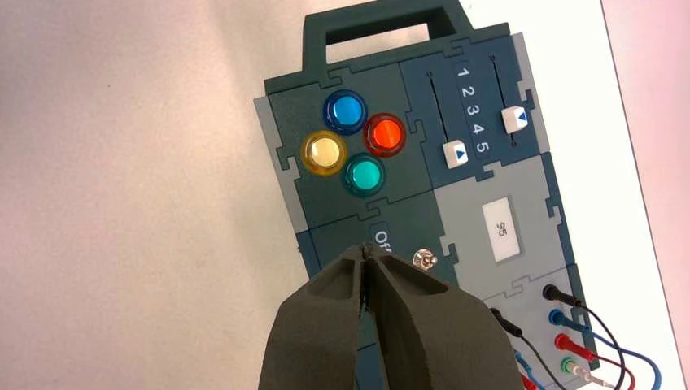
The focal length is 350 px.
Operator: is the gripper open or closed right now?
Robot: the gripper is closed.
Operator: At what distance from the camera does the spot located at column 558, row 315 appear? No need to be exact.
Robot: 287 mm
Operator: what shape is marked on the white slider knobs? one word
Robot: triangle
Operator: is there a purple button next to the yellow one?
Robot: no, there's no purple button there.
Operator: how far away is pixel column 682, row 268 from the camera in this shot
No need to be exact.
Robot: 415 mm
